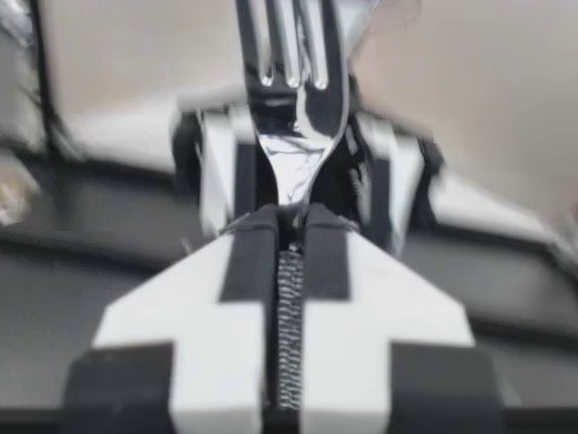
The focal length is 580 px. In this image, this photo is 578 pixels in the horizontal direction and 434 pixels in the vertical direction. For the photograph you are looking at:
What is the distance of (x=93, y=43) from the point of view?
0.769 metres

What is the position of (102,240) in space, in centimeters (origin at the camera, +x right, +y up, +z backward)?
(-23.1, -2.9, -72.0)

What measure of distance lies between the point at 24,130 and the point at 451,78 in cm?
65.1

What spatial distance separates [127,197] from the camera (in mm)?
816

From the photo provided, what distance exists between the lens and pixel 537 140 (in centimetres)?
89.3

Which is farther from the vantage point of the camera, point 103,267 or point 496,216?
point 496,216

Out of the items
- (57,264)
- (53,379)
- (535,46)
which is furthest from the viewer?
(535,46)

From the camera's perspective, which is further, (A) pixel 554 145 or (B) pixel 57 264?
(A) pixel 554 145

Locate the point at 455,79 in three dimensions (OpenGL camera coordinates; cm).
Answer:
(25.6, 21.1, -90.1)

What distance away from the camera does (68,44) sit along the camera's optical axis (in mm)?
758

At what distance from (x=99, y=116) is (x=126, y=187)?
0.118 m

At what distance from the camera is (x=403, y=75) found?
3.061 feet

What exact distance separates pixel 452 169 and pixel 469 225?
4.97 inches

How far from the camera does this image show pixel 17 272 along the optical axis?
2.205 feet

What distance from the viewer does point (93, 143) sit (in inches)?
34.29

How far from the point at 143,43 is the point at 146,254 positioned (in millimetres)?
294

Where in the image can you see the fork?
(292, 88)

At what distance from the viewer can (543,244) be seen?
0.890 m
